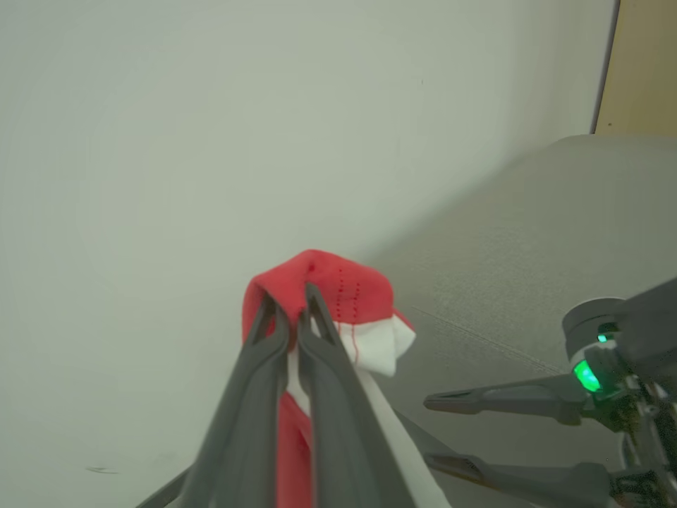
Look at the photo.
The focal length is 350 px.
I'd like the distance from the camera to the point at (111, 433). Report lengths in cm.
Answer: 49.3 cm.
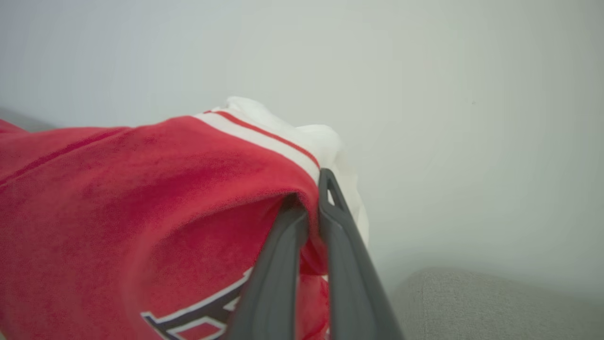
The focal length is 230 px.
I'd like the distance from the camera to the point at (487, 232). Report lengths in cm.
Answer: 45.0 cm.
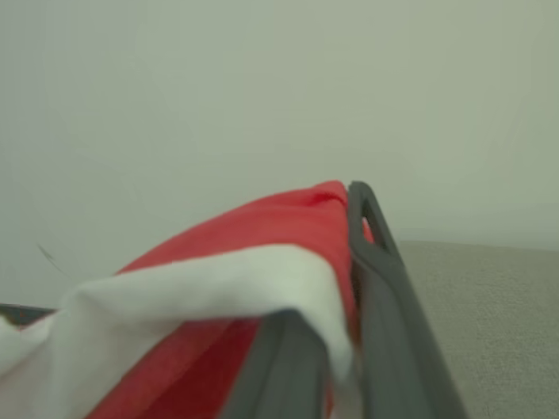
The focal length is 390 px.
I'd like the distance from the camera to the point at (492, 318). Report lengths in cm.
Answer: 35.2 cm.
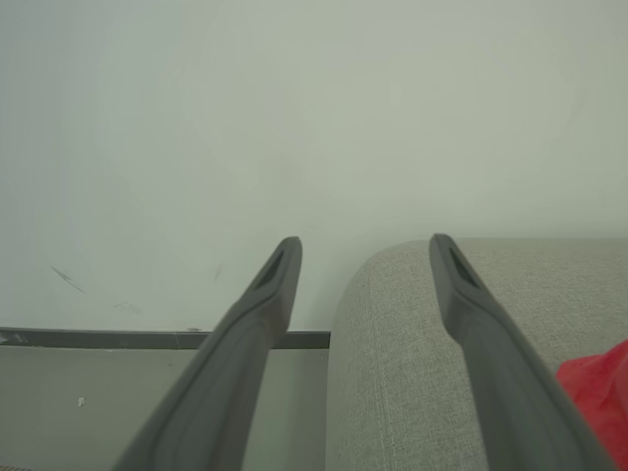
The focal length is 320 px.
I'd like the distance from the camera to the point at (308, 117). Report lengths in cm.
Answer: 40.1 cm.
